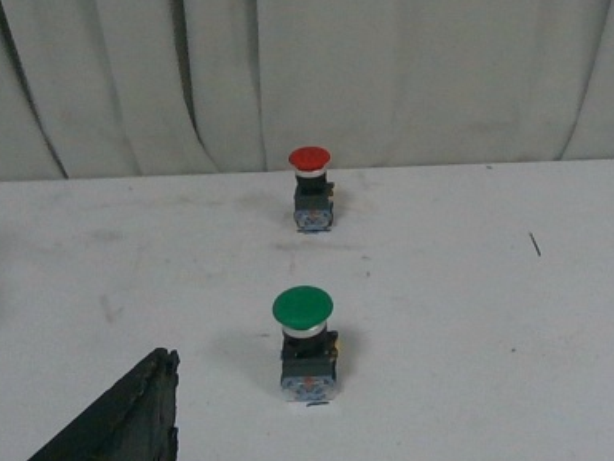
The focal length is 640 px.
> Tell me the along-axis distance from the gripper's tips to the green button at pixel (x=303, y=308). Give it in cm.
23.5
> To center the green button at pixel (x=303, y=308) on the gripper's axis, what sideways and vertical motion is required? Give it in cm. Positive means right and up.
[-4.4, -18.1]
